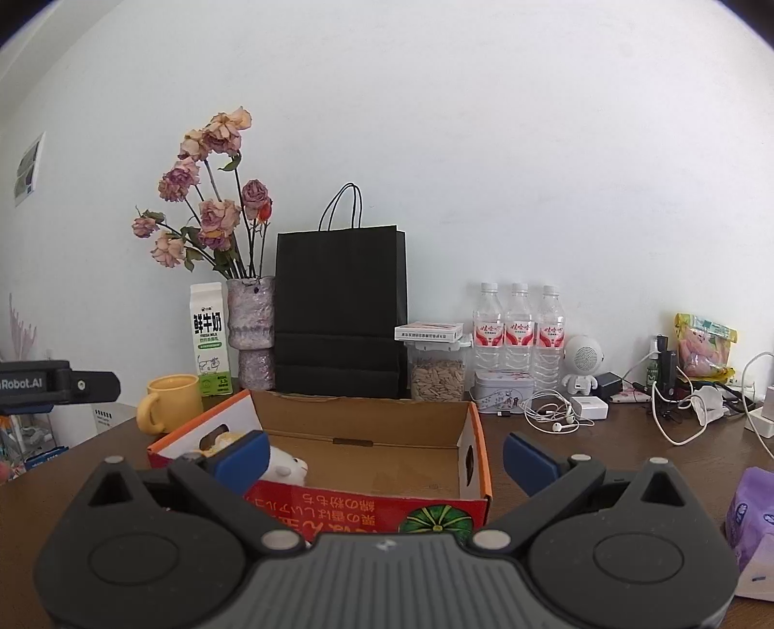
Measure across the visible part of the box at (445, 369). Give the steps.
Real size ≈ 10.3 cm
Edge pixels: (409, 373), (466, 367)
Size in pixels = √((466 − 409)² + (373 − 367)²) = 57 px
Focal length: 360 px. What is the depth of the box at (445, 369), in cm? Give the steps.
Distance = focal length × real size / size in pixels = 360 × 10.3 / 57 = 65.1 cm
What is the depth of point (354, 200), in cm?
72.3
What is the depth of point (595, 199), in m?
0.62
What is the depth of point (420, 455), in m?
0.46
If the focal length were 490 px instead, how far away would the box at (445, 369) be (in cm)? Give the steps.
Distance = focal length × real size / size in pixels = 490 × 10.3 / 57 = 88.5 cm
